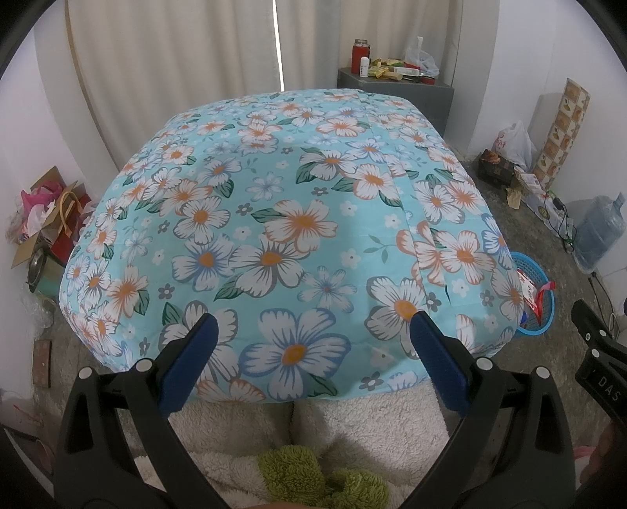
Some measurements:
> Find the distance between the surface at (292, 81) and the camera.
38.0 inches
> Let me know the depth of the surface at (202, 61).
31.3 inches
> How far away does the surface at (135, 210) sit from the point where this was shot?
10.2 inches
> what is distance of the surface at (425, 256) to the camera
8.2 inches
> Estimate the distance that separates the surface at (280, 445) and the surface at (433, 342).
8.3 inches
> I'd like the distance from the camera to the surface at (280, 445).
7.3 inches
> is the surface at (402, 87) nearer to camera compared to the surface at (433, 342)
no
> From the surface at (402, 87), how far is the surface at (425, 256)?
40.5 inches
